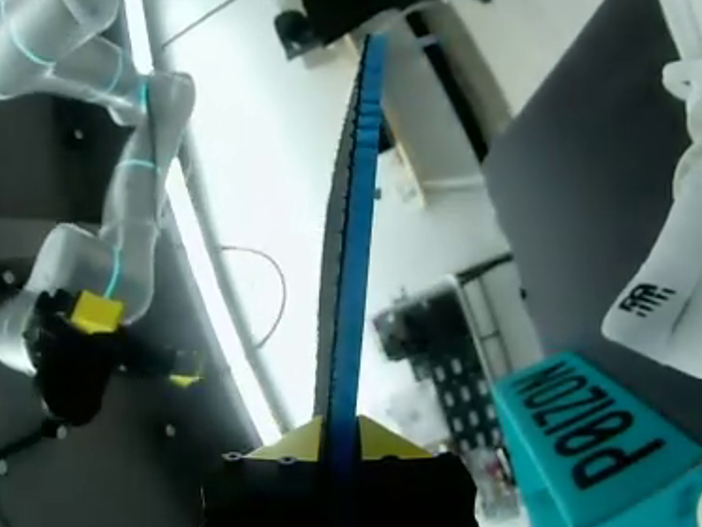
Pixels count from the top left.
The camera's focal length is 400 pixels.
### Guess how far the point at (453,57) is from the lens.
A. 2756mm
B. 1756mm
A

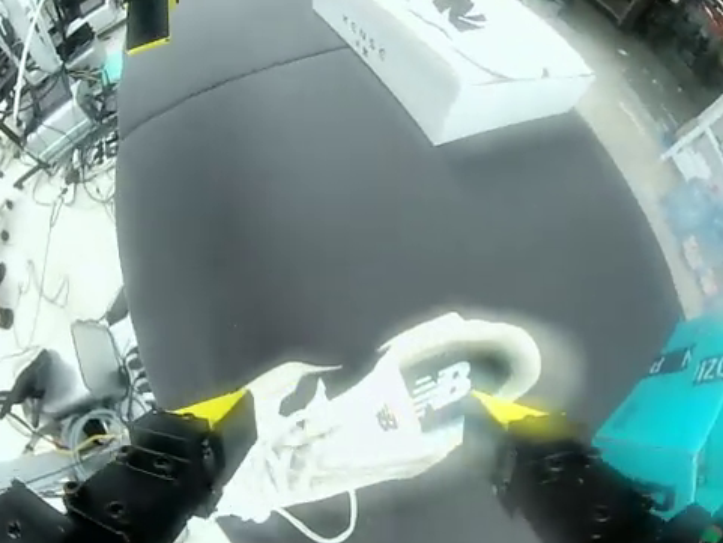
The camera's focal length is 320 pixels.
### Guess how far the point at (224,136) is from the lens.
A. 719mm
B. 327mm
B

